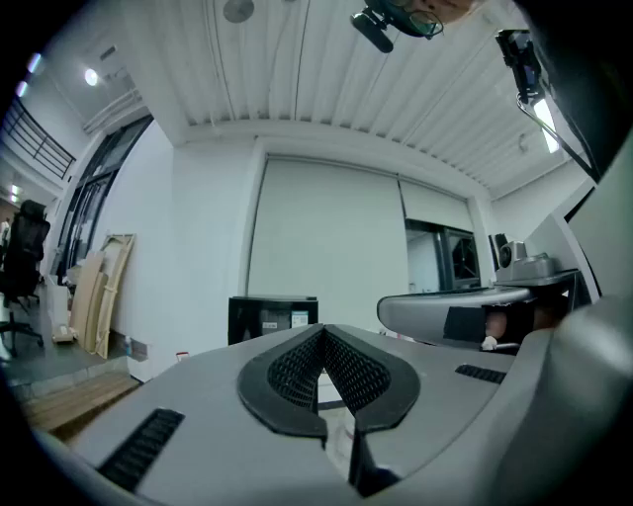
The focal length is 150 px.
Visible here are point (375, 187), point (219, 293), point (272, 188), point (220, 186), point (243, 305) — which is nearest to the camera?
point (243, 305)

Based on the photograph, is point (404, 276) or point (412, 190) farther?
point (412, 190)

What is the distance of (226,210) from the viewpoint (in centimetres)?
118.7

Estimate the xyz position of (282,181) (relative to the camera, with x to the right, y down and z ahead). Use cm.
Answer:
(-39.7, -77.6, 152.2)

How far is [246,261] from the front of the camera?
123.5 centimetres

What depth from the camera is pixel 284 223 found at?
1.428 m

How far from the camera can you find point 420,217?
178.9 cm

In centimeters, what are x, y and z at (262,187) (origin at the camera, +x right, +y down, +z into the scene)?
(-59.9, -69.4, 146.7)

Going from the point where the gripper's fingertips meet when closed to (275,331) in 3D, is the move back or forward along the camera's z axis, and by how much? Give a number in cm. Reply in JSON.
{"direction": "forward", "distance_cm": 46.2}

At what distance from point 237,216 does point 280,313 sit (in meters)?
0.973

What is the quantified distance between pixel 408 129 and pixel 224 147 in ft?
7.327

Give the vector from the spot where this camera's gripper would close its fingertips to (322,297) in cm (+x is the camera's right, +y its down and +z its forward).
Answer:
(3.2, 37.6, 124.2)

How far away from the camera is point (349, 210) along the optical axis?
1.595 m

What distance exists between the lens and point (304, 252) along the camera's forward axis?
140.7 cm

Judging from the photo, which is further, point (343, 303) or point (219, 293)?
point (343, 303)

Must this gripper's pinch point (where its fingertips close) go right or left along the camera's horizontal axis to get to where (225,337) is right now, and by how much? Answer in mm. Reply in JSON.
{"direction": "left", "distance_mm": 758}

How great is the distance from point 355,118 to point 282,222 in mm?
1479

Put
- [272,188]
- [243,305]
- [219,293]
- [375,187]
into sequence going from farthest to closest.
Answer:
[375,187] > [272,188] > [219,293] > [243,305]

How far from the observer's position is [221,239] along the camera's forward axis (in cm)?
112.8

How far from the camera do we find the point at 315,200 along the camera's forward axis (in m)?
1.543

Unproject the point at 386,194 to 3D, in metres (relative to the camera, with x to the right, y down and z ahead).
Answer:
(0.865, -0.744, 1.750)

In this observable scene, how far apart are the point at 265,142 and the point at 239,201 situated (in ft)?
2.664

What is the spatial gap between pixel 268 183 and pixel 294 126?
28.98 inches

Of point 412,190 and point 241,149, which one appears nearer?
point 241,149

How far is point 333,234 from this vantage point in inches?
59.06

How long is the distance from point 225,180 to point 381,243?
175.7cm

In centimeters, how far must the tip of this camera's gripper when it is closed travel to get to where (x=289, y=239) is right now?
133.8
